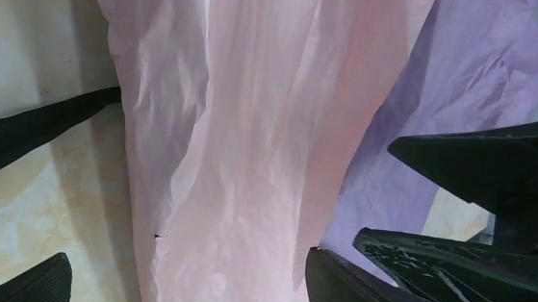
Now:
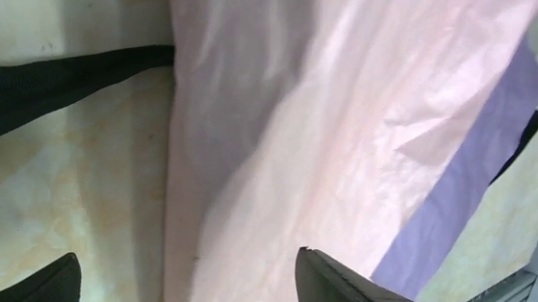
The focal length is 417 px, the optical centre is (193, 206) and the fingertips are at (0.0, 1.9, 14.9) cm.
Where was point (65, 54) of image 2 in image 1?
[56, 97]
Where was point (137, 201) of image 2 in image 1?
[120, 197]
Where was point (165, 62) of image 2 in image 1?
[118, 100]
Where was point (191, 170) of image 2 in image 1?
[144, 174]
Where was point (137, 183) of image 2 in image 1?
[120, 183]
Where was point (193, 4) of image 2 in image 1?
[129, 62]
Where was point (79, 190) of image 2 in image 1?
[77, 192]
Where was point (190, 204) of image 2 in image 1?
[147, 198]
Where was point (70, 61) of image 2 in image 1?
[50, 107]
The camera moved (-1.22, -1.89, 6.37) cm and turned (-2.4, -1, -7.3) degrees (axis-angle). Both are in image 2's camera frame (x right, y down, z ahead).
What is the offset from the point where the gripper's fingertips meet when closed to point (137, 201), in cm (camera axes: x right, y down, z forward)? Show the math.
Same point in image 1: (120, 197)
Lens distortion: small
Corrected for the turn = (120, 197) rotated by (2.4, 1, 7.3) degrees = (130, 171)
Disparity in y = 171 − 201 = -30 px
Pixels from centre = 171 − 206 = -35 px
Depth = (focal length × move down − pixels from centre × move ahead) / disparity = (417 × (-1.89) − (-35) × 6.37) / (-30) = (-788.13 − (-222.95)) / (-30) = -565.18 / (-30) = 18.8 cm
Right of the camera = (x − centre x) × depth / focal length = (137 − 193) × 18.8 / 417 = -2.5 cm
Down from the camera = (y − centre y) × depth / focal length = (201 − 206) × 18.8 / 417 = -0.2 cm
Offset = (right, down, depth) − fingertips = (-2.5, -0.2, 18.8) − (0.0, 1.9, 14.9) = (-2.5, -2.1, 3.9) cm
Is that point where the fingertips would close? no
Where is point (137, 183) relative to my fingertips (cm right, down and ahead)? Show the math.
Same point in image 1: (120, 183)
Lens distortion: small
Corrected for the turn = (120, 183) rotated by (2.4, 1, 7.3) degrees = (132, 157)
Disparity in y = 157 − 183 = -26 px
Pixels from centre = 157 − 206 = -49 px
Depth = (focal length × move down − pixels from centre × move ahead) / disparity = (417 × (-1.89) − (-49) × 6.37) / (-26) = (-788.13 − (-312.13)) / (-26) = -476 / (-26) = 18.3 cm
Right of the camera = (x − centre x) × depth / focal length = (137 − 193) × 18.3 / 417 = -2.5 cm
Down from the camera = (y − centre y) × depth / focal length = (183 − 206) × 18.3 / 417 = -1.0 cm
Offset = (right, down, depth) − fingertips = (-2.5, -1.0, 18.3) − (0.0, 1.9, 14.9) = (-2.5, -2.9, 3.4) cm
Is that point where the fingertips would close? no
